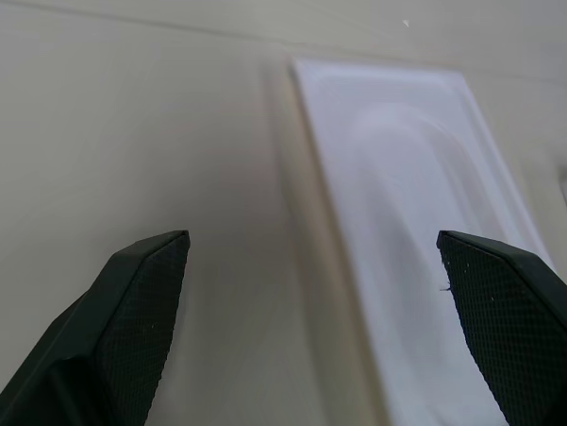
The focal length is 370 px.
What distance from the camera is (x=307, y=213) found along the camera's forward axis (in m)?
0.130

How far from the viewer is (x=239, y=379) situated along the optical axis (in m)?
0.098

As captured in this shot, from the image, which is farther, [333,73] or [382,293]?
[333,73]

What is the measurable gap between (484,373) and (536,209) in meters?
0.114

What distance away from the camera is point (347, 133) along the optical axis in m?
0.150

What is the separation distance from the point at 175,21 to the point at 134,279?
0.124m

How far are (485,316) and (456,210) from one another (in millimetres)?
79

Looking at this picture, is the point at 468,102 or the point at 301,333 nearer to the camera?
the point at 301,333

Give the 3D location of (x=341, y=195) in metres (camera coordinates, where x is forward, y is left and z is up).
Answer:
(0.137, -0.021, 0.007)

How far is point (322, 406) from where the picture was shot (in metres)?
0.104

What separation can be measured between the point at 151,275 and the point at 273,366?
0.160 ft

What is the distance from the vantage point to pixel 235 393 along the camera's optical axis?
9.5 centimetres

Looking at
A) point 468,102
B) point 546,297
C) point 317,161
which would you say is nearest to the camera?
point 546,297

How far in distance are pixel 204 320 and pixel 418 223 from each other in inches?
3.41

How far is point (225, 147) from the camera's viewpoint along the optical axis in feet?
0.432

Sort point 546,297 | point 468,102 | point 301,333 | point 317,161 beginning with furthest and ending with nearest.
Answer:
point 468,102 > point 317,161 > point 301,333 > point 546,297

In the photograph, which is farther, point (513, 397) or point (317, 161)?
point (317, 161)

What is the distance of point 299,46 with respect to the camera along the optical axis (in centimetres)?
16.4

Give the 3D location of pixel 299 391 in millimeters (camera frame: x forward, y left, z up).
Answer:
(104, -5, -50)

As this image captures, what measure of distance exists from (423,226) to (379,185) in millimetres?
22

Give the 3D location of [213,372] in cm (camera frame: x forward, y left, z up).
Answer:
(9.5, 1.8, -4.1)

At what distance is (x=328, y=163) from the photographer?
0.463 feet

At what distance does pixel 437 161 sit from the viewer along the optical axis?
159 millimetres
